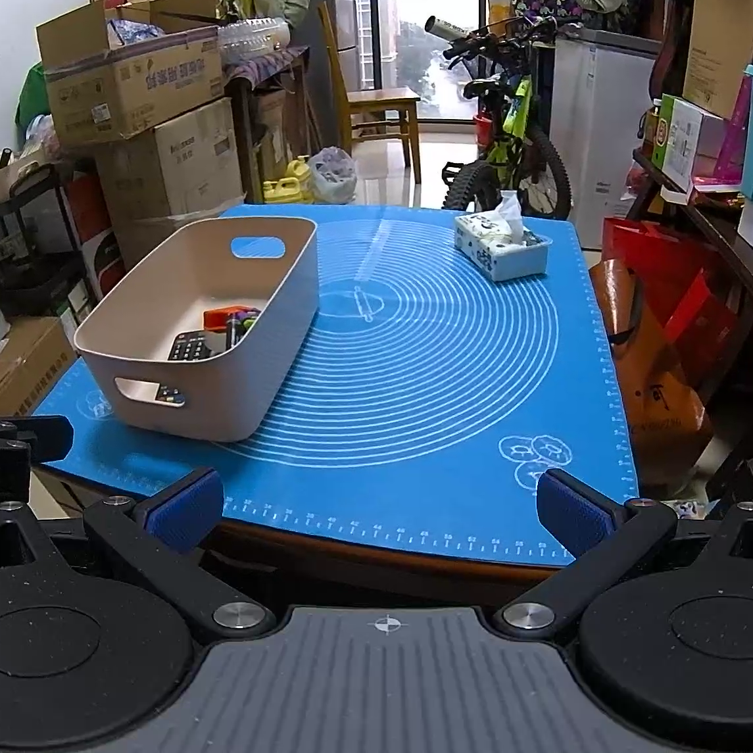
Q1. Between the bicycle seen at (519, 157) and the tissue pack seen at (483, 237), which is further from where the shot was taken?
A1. the bicycle

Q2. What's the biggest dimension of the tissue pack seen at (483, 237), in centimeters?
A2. 15.7 centimetres

